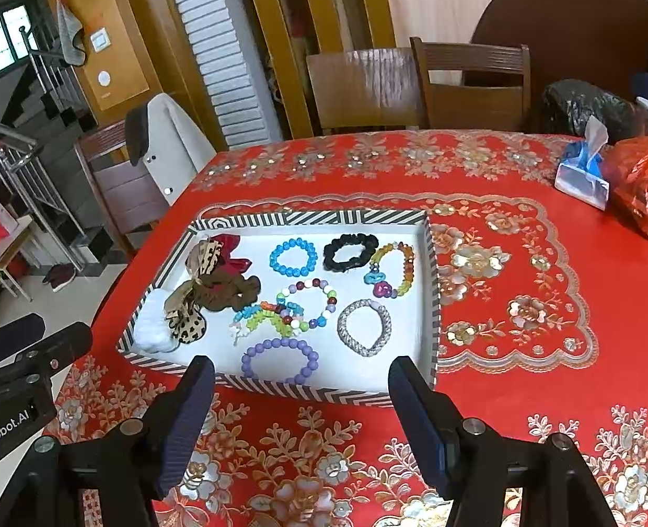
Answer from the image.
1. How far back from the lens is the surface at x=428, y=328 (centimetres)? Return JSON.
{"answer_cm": 28.7}
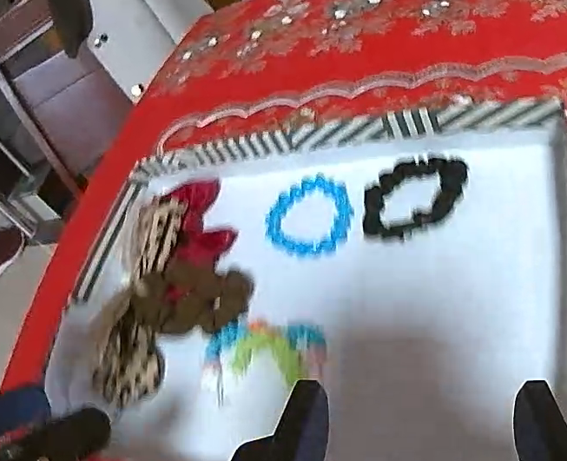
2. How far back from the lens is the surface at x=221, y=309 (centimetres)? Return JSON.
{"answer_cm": 31.3}
